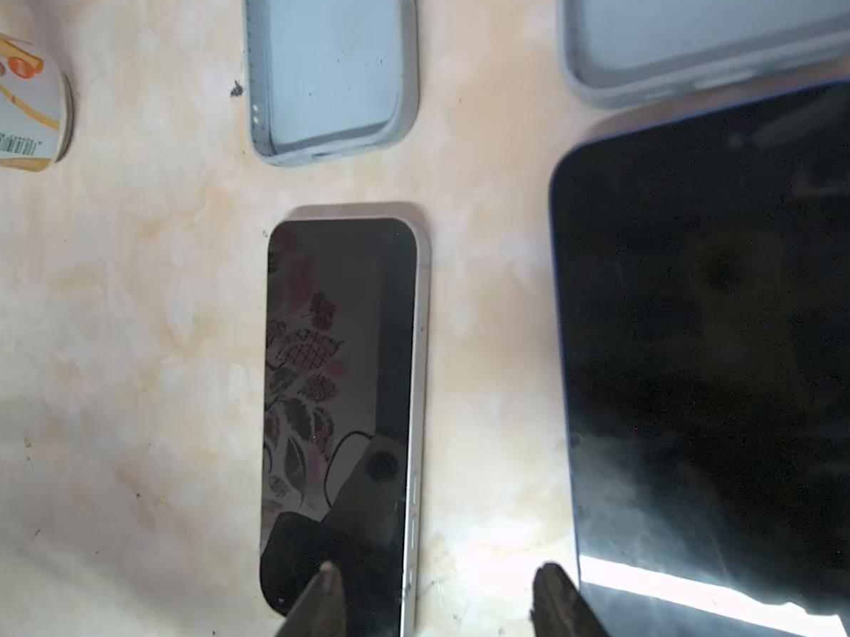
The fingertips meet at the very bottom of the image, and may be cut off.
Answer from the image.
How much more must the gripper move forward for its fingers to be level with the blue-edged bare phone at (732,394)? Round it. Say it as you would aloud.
Three centimetres.
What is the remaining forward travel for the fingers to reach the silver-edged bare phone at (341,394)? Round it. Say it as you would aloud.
Eight centimetres.
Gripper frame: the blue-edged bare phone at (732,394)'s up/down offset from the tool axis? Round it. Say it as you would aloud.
Up three centimetres.
